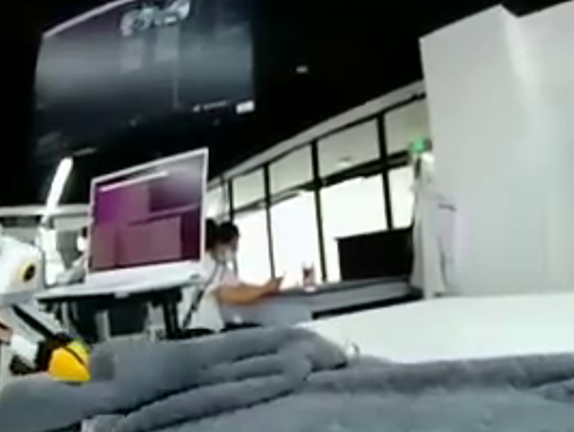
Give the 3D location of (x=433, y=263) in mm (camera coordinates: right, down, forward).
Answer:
(924, 297, 2768)

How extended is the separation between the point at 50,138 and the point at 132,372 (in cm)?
81.7

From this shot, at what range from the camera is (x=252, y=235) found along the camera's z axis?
5831mm

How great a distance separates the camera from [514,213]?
2.583 meters

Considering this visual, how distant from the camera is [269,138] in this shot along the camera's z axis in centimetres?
565.4

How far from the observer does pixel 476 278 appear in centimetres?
277.8

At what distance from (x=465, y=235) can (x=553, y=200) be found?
63.7 centimetres

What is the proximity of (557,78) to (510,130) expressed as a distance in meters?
0.527

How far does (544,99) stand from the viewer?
8.598 feet

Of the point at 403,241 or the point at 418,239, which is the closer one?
the point at 418,239

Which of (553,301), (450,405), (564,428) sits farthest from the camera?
(553,301)

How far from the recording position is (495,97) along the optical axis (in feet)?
8.831

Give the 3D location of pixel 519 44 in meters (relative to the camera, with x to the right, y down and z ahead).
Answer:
(1.507, -1.228, 2.663)

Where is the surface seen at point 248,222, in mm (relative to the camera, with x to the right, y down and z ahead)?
(-506, 79, 5932)

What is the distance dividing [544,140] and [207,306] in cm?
241.9

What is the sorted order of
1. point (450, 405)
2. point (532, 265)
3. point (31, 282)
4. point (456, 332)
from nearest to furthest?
1. point (450, 405)
2. point (31, 282)
3. point (456, 332)
4. point (532, 265)

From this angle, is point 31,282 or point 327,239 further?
point 327,239

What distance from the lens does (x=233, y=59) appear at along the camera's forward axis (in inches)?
33.59

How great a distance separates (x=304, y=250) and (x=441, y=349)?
15.761ft

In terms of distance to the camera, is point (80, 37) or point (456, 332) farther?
point (80, 37)

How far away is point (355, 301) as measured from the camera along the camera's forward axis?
2.683m

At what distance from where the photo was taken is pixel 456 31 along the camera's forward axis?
9.642ft

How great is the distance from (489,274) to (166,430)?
278.7 centimetres
